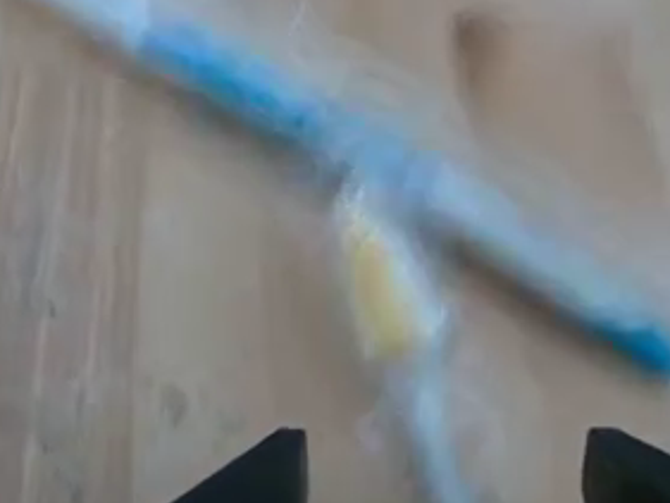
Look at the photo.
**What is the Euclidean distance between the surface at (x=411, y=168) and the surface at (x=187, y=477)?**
Approximately 7 cm.

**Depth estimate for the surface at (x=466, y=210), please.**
Approximately 15 cm.

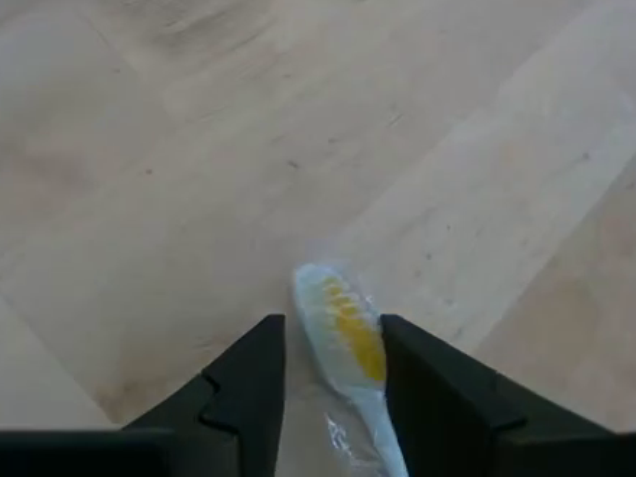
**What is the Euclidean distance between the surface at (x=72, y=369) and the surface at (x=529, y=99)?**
Approximately 14 cm.

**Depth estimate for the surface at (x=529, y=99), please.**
Approximately 15 cm.

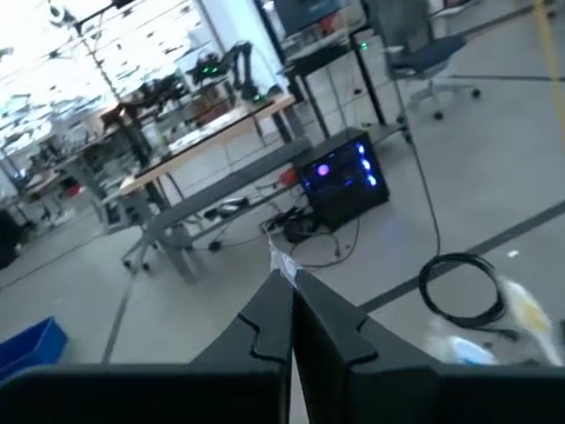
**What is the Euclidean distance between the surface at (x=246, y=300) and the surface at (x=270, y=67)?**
Approximately 174 cm.

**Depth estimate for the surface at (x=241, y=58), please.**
Approximately 263 cm.

